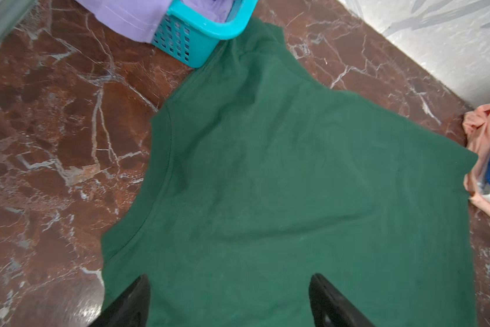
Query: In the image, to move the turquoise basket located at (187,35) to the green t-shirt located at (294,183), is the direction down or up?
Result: down
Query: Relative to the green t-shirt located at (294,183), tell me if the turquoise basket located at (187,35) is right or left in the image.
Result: left
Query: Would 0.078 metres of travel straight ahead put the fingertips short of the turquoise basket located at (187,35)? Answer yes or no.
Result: Yes.
